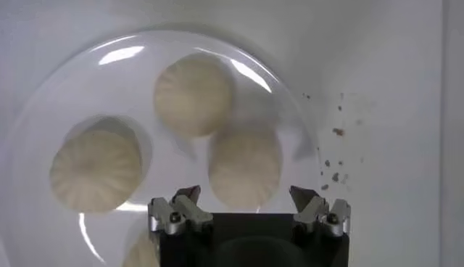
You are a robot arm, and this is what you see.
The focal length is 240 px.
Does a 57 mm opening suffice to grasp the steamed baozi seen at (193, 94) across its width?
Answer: no
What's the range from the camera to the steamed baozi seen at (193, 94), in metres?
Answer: around 0.232 m
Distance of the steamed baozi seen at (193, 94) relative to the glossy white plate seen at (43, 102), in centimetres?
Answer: around 14.7 cm
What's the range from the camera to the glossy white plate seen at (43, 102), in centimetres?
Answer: around 23.2 cm
